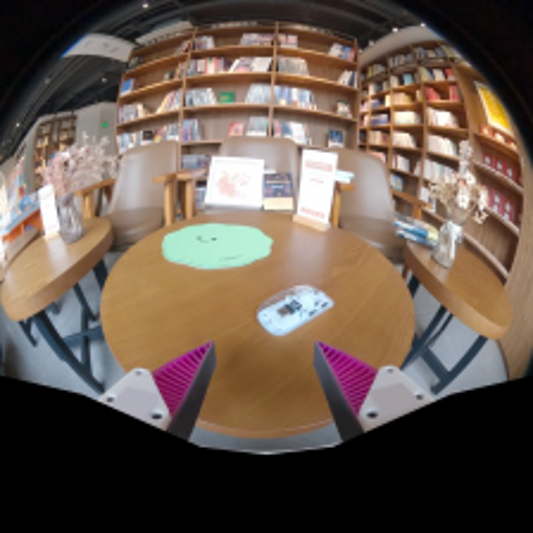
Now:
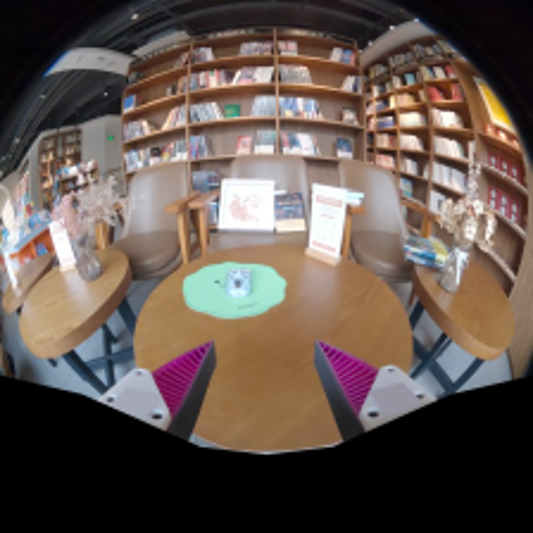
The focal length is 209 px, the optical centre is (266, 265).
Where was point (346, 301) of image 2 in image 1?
[337, 260]
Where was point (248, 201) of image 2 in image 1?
[237, 178]
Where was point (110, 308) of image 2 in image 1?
[86, 267]
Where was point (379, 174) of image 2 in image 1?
[370, 162]
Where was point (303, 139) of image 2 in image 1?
[295, 128]
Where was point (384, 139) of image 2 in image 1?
[377, 136]
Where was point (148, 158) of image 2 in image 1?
[140, 140]
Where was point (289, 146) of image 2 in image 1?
[281, 133]
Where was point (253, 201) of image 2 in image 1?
[241, 179]
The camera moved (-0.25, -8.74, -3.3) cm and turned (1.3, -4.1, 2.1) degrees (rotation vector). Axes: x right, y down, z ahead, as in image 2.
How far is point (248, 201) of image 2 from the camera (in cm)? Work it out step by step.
Same point in image 1: (237, 178)
Lens distortion: too large to triangulate
Estimated depth ~ 108.7 cm
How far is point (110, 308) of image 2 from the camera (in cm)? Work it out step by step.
Same point in image 1: (86, 267)
Lens distortion: too large to triangulate
Estimated depth ~ 43.0 cm
